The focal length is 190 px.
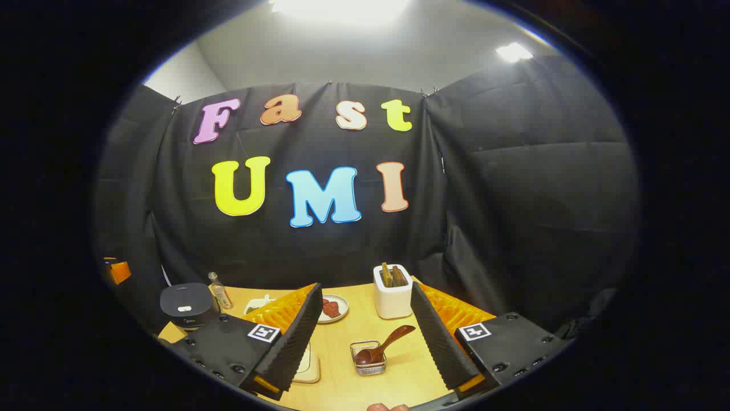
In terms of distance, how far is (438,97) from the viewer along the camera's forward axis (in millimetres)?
1068

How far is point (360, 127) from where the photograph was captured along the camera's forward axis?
1004 millimetres

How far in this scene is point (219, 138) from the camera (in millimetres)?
696

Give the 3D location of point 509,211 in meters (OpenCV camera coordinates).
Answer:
(0.712, 0.007, 0.686)

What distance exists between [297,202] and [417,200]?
695mm

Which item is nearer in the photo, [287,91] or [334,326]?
[334,326]

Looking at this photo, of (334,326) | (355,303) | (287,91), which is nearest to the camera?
(334,326)

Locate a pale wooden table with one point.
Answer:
(343, 389)

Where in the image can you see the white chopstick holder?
[393,297]

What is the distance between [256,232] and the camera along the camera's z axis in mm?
799

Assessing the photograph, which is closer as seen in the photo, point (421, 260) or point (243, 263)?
point (243, 263)

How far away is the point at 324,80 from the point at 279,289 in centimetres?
158.3

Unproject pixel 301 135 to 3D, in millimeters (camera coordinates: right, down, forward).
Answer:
(-336, -463, 877)

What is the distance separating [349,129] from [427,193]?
64.9cm

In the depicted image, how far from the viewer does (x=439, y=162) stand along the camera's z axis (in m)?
1.12

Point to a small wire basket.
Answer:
(368, 359)

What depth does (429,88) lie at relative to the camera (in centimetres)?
126.7

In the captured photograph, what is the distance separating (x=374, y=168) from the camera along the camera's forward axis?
1.02m

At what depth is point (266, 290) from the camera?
74.8 cm

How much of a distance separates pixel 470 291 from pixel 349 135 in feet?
3.95
